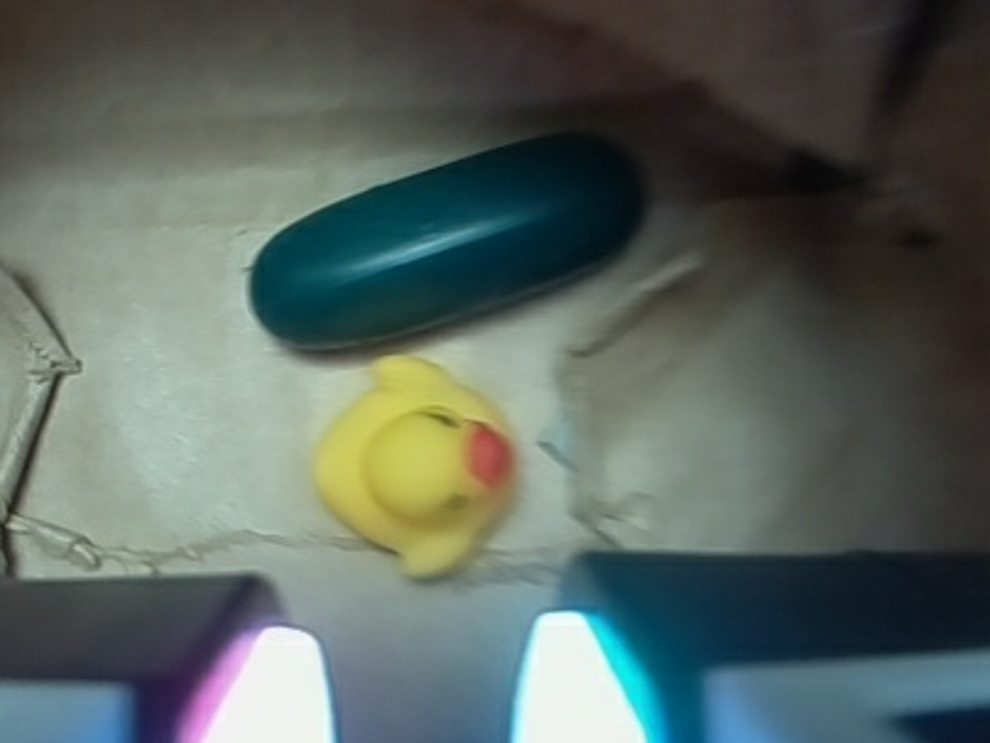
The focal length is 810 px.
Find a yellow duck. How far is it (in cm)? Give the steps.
Pixel: (412, 467)
Edges: (343, 414), (493, 520)
Size in the image = √((493 - 343)² + (520 - 414)²) = 184 px
True size ≈ 3.2 cm
Depth = focal length × true size / size in the image = 810 × 3.2 / 184 = 14.1 cm
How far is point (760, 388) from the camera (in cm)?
14.5
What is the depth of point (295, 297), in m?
0.145
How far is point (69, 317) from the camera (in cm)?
16.1
